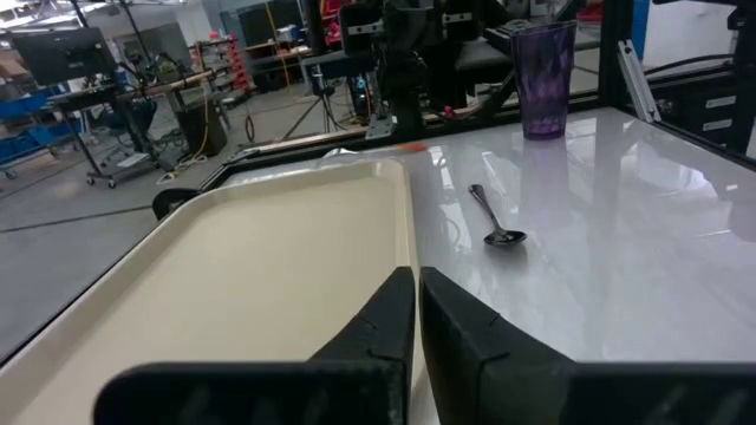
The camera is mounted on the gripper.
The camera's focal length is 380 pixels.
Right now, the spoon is 29.9 cm from the gripper tips.
